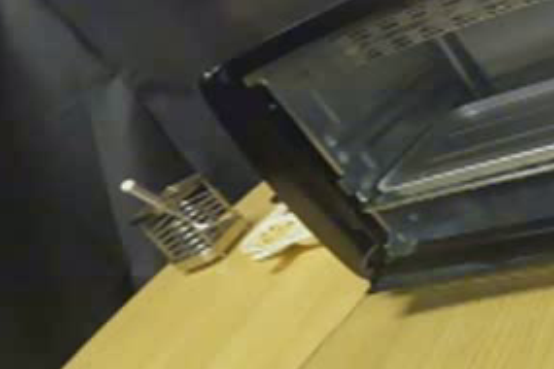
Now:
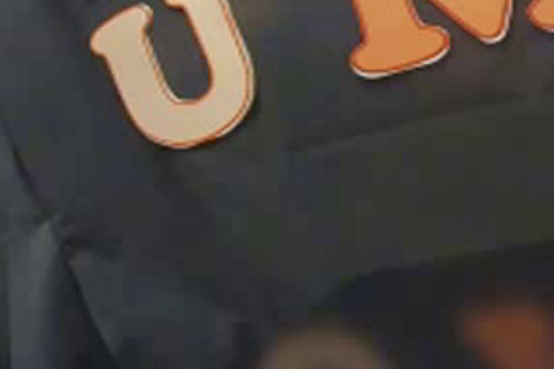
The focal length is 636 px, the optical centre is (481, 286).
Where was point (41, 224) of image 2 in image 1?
[113, 79]
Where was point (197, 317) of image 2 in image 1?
hidden
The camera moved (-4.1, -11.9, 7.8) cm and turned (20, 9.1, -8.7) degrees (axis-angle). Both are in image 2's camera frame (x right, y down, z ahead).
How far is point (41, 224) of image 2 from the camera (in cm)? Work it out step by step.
In image 1: (113, 79)
Lens distortion: too large to triangulate
Estimated depth ≈ 93.7 cm
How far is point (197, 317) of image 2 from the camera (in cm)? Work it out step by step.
In image 1: hidden, so can't triangulate
Estimated depth ≈ 98.2 cm
